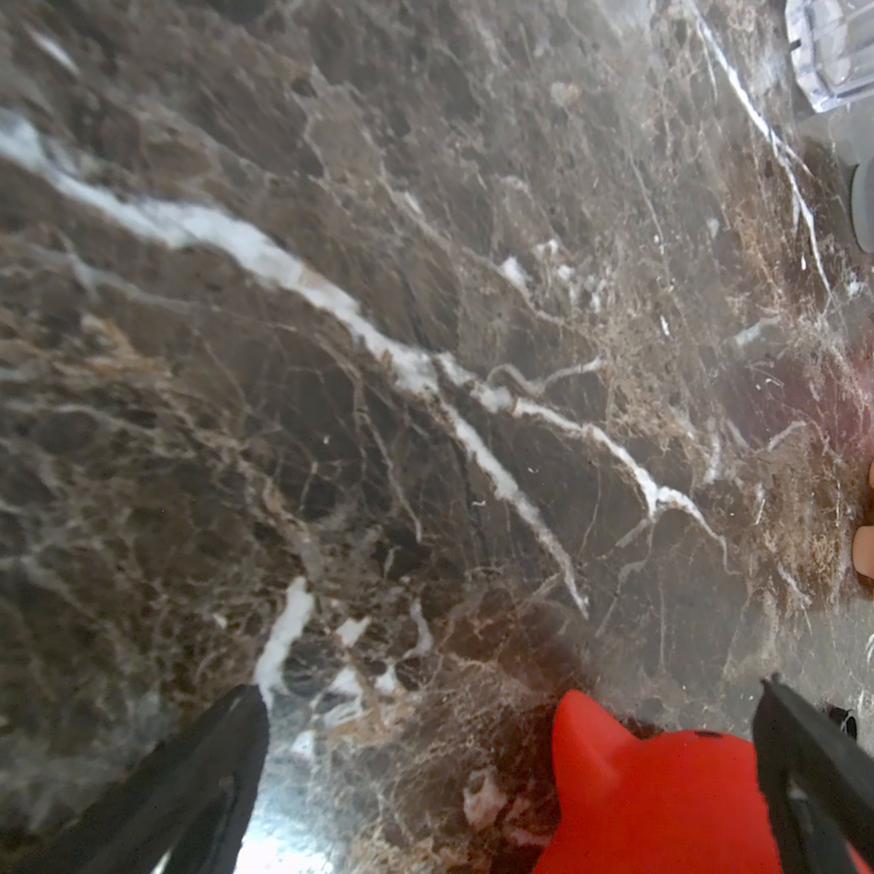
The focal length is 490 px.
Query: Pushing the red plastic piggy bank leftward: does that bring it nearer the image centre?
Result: Yes.
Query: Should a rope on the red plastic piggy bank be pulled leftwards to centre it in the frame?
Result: Yes.
